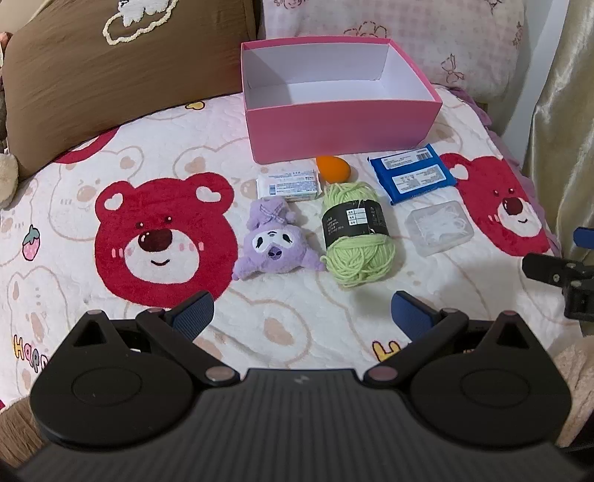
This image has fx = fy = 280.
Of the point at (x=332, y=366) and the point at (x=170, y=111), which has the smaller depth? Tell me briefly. The point at (x=332, y=366), I think.
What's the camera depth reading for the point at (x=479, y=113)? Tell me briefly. Maybe 18.3 inches.
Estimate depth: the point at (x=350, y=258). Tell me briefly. That's 11.0 inches.
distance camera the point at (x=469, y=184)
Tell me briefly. I'd say 15.6 inches.
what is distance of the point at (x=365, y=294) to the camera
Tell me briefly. Looks like 12.6 inches.
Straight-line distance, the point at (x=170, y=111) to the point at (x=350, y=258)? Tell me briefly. 16.9 inches or so.
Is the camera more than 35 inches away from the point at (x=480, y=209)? no
